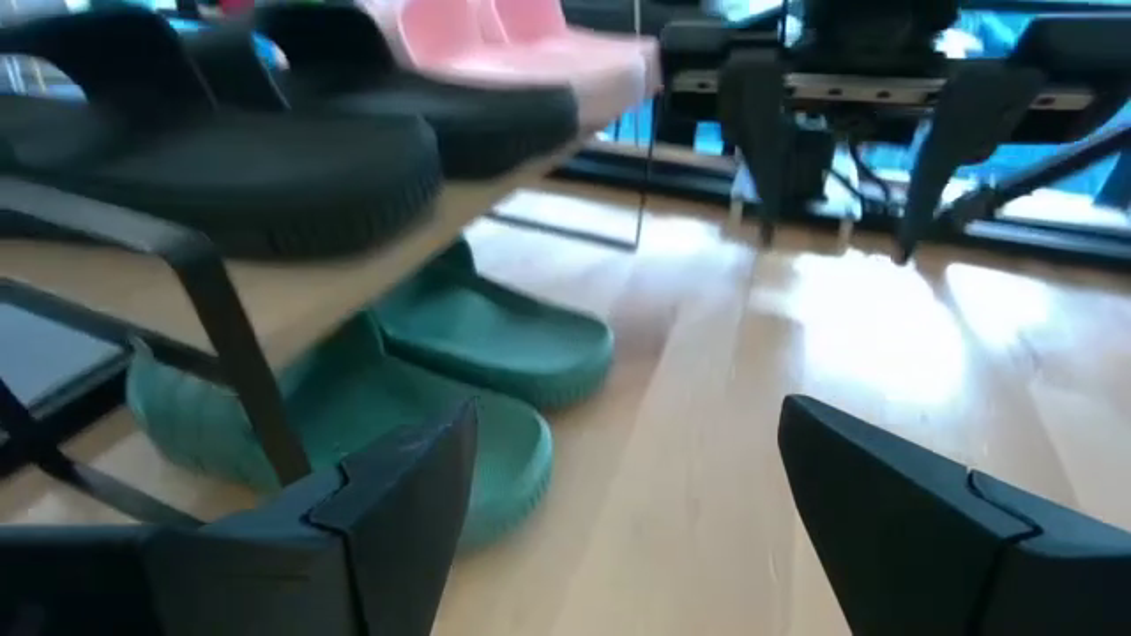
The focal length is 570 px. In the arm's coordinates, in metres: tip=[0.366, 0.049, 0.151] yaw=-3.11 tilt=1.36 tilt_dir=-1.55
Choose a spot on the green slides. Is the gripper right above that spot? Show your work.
Green slides: pixel (407, 389)
Going straight down, the gripper lands: below the image
Offset right in the image ≈ -0.095 m
Offset up in the image ≈ 0.168 m
Image right, in the arm's axes = (cos(yaw), sin(yaw)) = (cos(-3.11), sin(-3.11)) = (-1.000, -0.032)
Image up, in the arm's axes = (-sin(yaw), cos(yaw)) = (0.032, -1.000)
Move = offset right * image right + offset up * image up = -0.095 * (-1.000, -0.032) + 0.168 * (0.032, -1.000) = (0.100, -0.165) m
New position = tip + move = (0.366, 0.049) + (0.100, -0.165) = (0.466, -0.116) m
Distance to move = sqrt(0.100^2 + (-0.165)^2) = 0.193 m
Lined up (within 0.02 m)? 0.193 >= 0.02, so no
